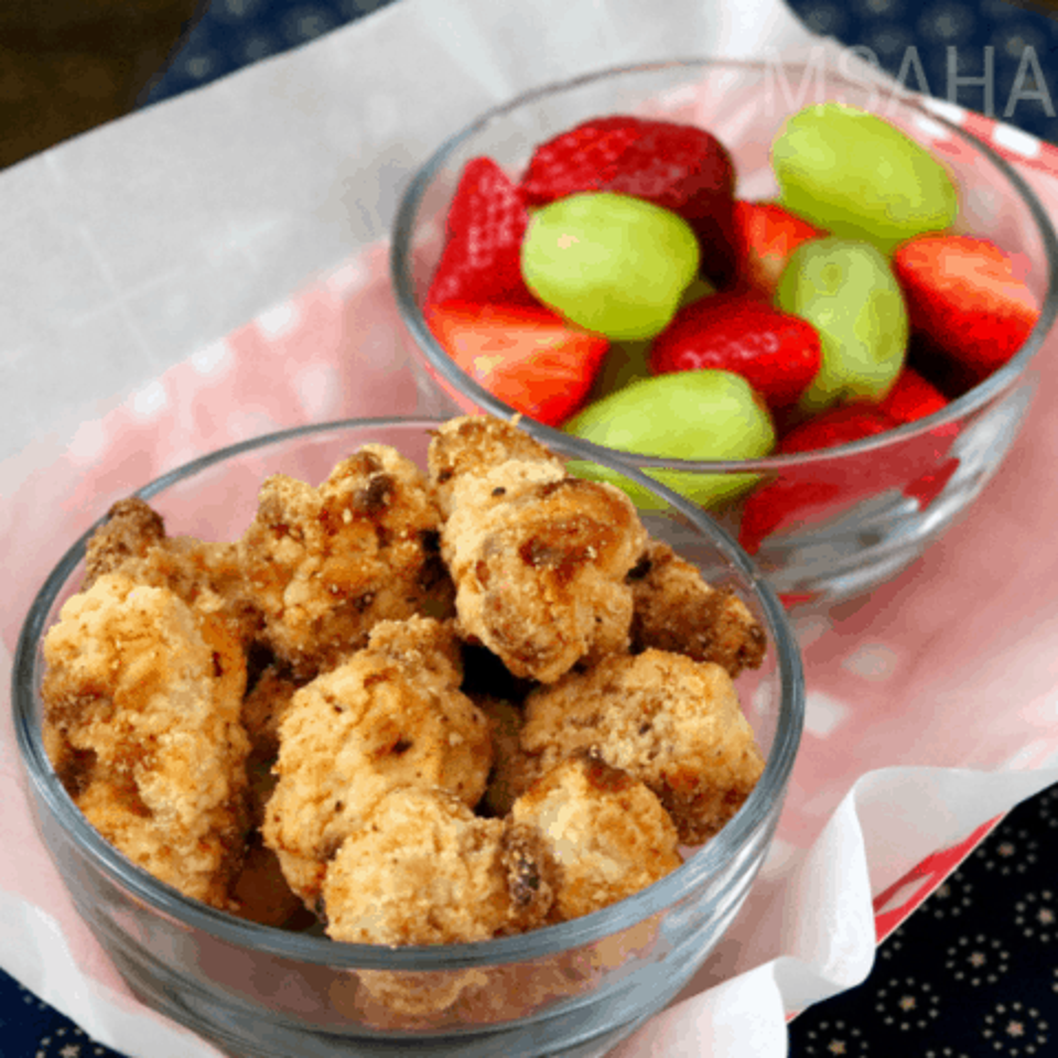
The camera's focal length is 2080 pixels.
- camera to the bowl rim at 408,953 longer than camera to the halved strawberry at 845,474?
- nope
- camera to the fried chicken nugget at 153,728 longer than camera to the green grape at 679,430?
- nope
- camera to the surface at 131,450 longer than camera to the surface at 915,873?
- yep
- camera to the surface at 605,710 longer than camera to the fruit salad?
- nope
- Give me the depth of the surface at 759,369. In inches, please. A rough figure will do.
- 13 inches
- What distance separates the bowl rim at 408,953 from the halved strawberry at 845,474 in inches? A rough figure will do.
- 5 inches
